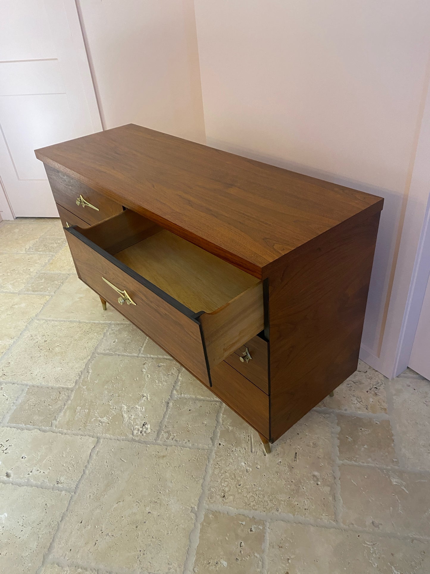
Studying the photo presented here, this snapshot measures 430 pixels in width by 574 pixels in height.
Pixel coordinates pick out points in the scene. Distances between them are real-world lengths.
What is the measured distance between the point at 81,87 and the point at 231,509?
1.99 m

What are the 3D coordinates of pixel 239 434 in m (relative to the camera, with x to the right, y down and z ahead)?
(0.07, 0.44, 1.28)

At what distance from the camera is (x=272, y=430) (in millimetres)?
1129

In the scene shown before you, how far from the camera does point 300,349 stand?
41.5 inches

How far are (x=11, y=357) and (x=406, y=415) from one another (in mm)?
1412

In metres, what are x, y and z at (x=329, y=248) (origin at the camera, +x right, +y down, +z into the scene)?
(0.26, -0.09, 0.95)

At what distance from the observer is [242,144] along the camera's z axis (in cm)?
155

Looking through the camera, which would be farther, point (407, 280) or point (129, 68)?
point (129, 68)

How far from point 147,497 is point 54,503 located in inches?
10.0

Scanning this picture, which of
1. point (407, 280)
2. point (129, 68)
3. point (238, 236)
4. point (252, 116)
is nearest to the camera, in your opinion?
point (238, 236)

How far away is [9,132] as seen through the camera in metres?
2.36

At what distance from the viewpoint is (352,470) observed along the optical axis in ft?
3.79

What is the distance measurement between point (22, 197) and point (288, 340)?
2.18 meters

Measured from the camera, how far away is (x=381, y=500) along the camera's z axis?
3.55 feet

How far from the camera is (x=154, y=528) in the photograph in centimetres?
107

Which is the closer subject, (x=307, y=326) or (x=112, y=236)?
(x=307, y=326)

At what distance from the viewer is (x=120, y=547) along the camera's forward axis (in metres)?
1.04

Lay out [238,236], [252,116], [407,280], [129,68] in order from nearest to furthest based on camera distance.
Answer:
[238,236] < [407,280] < [252,116] < [129,68]

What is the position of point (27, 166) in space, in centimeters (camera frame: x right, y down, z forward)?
(-108, -69, 245)

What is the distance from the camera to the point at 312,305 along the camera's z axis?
1006mm

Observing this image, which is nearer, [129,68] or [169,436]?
[169,436]

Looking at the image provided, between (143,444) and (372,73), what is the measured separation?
3.90 feet

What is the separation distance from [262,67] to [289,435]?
1132 mm
